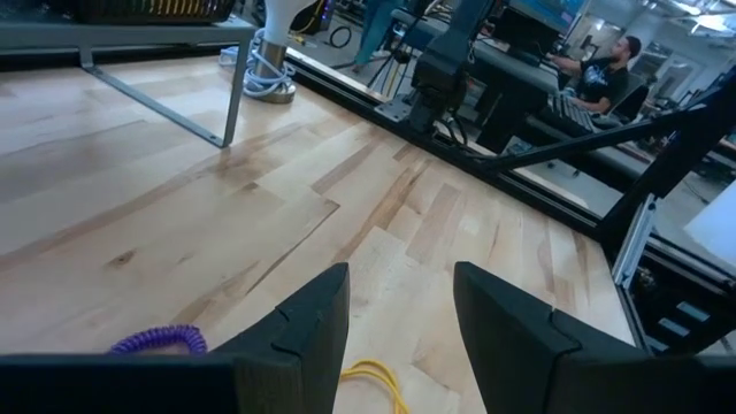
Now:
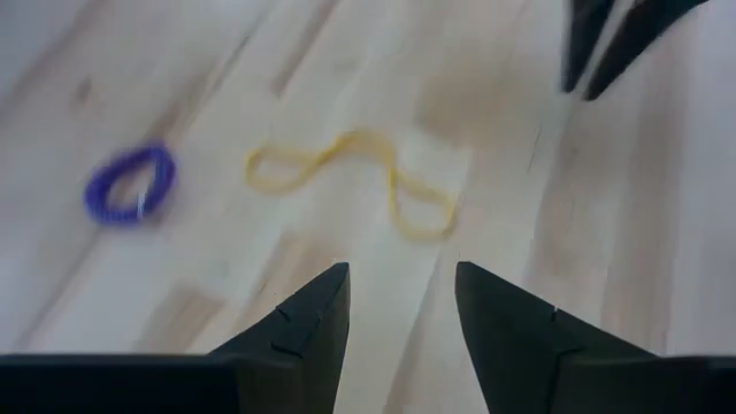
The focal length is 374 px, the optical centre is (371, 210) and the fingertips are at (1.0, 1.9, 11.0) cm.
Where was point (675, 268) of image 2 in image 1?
out of view
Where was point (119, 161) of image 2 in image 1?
[149, 334]
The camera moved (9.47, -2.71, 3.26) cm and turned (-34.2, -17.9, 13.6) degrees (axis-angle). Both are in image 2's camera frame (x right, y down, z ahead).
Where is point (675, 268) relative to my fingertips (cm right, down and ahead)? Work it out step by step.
In image 1: out of view, so can't triangulate
Depth ~ 19.8 cm
Right of the camera ~ 16.4 cm
Down from the camera ~ 3.1 cm
Offset = (right, down, depth) - fingertips = (16.4, 3.1, 19.8) - (1.0, 1.9, 11.0) = (15.4, 1.2, 8.8) cm
Between the fingers? no
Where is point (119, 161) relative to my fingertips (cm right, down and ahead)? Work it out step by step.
In image 1: (149, 334)
Lens distortion: small
Without the rotation = (149, 334) rotated by (34.2, 17.9, -13.6) degrees = (297, 133)
Shift in x = 297 - 119 = 178 px
Pixels from centre = 297 - 371 = -74 px
Depth = (focal length * move right - pixels from centre * move ahead) / shift = (374 * 9.47 - (-74) * 3.26) / 178 = (3541.78 - (-241.24)) / 178 = 3783.02 / 178 = 21.3 cm
Right of the camera ~ -14.6 cm
Down from the camera ~ -2.8 cm
Offset = (right, down, depth) - fingertips = (-14.6, -2.8, 21.3) - (1.0, 1.9, 11.0) = (-15.6, -4.7, 10.3) cm
Between the fingers? no
